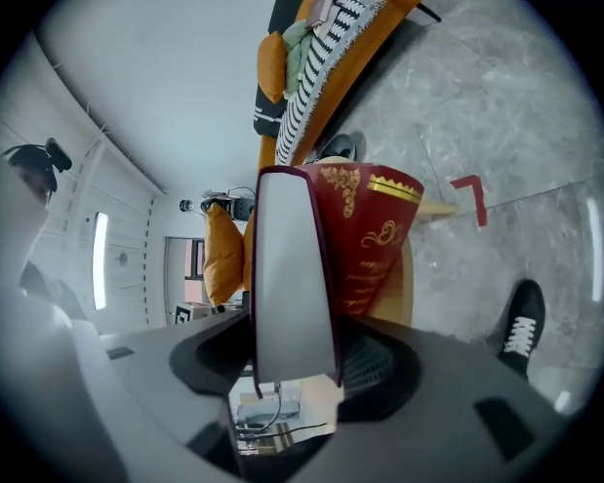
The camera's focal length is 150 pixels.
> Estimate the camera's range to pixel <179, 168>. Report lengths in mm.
1919 millimeters
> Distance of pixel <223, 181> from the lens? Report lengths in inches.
96.1 inches
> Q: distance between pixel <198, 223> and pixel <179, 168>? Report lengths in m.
1.239 meters
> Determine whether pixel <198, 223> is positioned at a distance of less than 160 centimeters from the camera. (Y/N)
N
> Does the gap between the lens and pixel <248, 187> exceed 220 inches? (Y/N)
N
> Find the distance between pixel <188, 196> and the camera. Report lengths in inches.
109.3 inches
